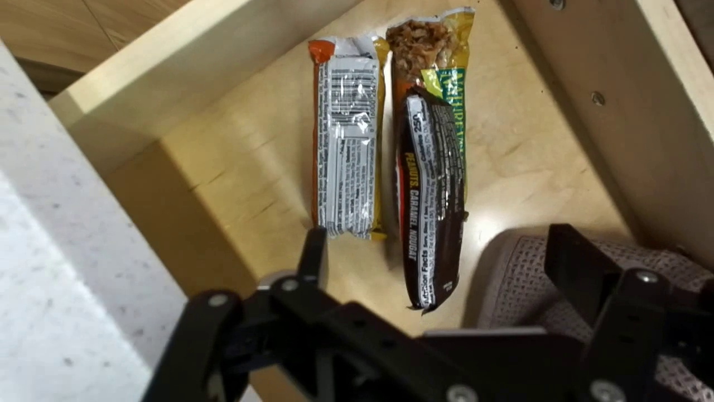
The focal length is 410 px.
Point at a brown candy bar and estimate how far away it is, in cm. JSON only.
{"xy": [432, 206], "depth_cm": 21.1}
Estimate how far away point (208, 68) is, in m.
0.203
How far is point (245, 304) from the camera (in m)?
0.111
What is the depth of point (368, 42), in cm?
23.4
